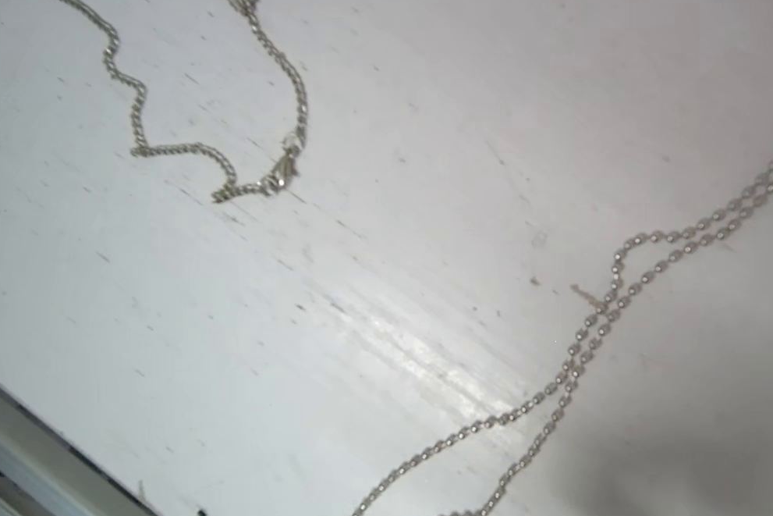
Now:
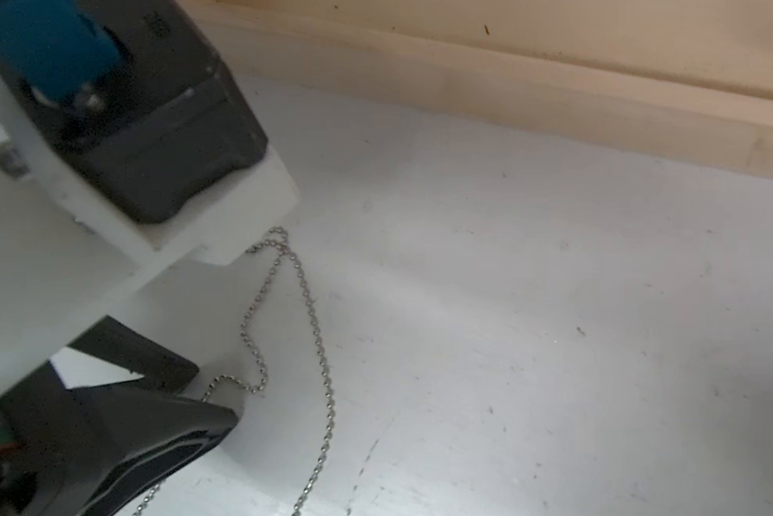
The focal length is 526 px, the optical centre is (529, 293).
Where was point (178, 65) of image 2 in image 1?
moved
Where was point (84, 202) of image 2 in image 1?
moved
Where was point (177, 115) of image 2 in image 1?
moved
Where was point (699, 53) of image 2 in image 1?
out of view
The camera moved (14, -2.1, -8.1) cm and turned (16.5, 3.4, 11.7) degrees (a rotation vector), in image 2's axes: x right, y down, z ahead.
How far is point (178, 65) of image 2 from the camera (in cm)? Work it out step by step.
Match in image 1: it moved, so can't triangulate
Estimated depth: about 10.8 cm
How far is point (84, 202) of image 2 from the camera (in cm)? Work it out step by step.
Match in image 1: it moved, so can't triangulate
Estimated depth: about 10.1 cm
